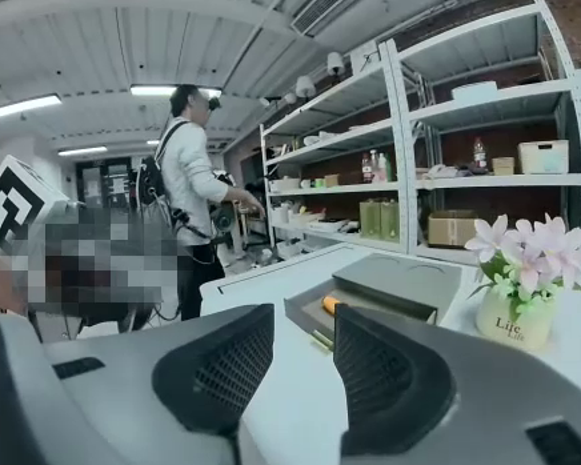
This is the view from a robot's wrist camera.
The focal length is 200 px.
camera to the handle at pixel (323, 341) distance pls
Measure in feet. 0.9 ft.
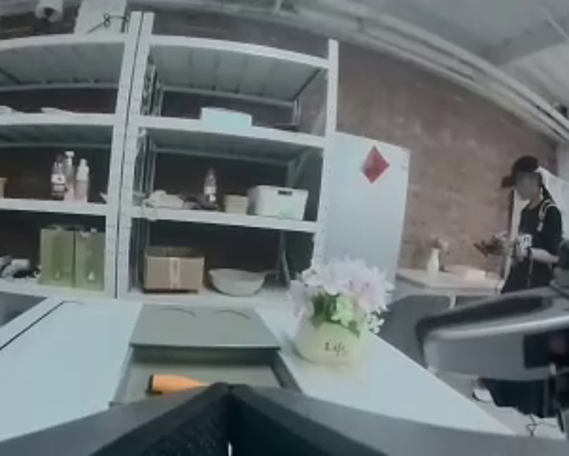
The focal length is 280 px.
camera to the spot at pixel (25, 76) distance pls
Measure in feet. 4.2 ft.
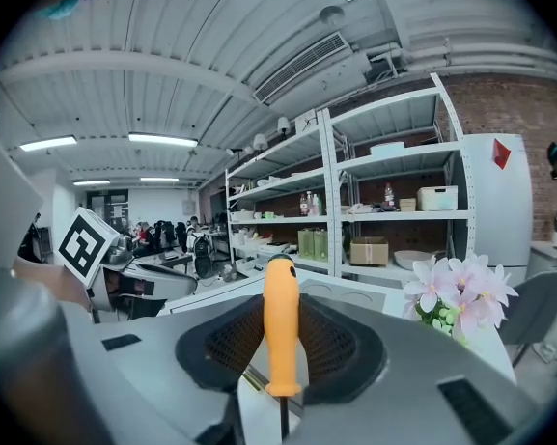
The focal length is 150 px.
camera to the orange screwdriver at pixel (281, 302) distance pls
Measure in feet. 0.3 ft.
